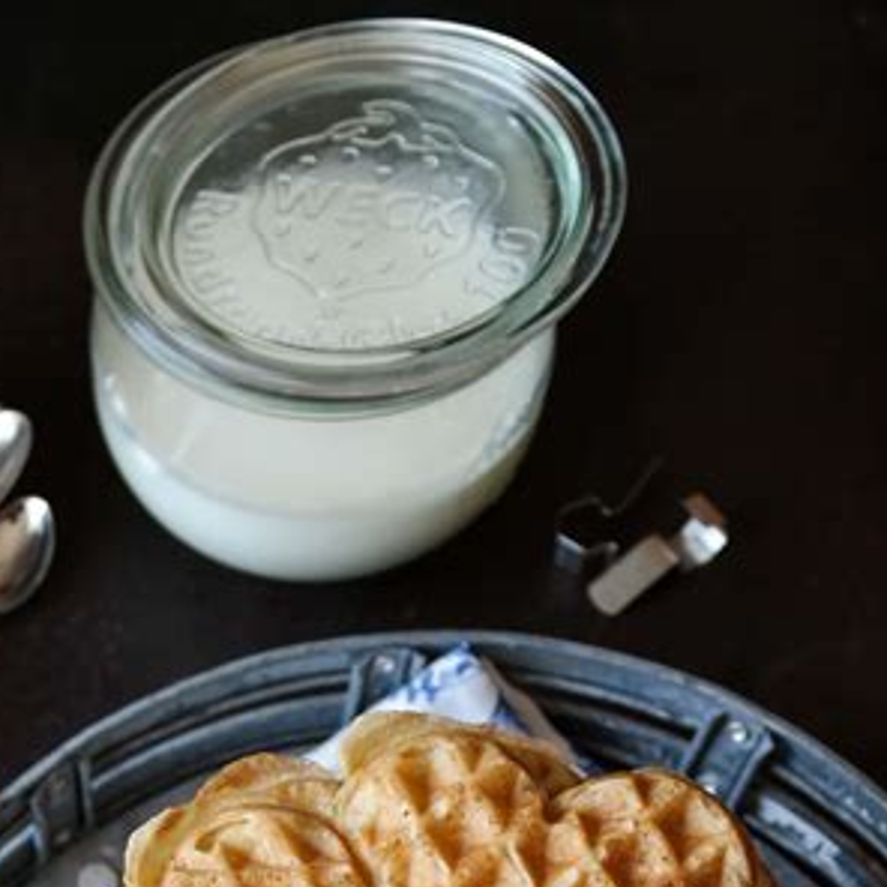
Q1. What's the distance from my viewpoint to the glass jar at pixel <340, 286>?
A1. Looks like 77.1 centimetres.

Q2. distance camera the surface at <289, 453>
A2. I'd estimate 78.5 centimetres.

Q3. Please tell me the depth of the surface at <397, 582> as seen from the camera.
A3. Roughly 83.5 centimetres from the viewpoint.

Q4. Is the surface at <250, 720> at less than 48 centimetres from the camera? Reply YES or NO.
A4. NO

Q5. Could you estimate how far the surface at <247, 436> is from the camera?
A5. I'd say 78.6 centimetres.

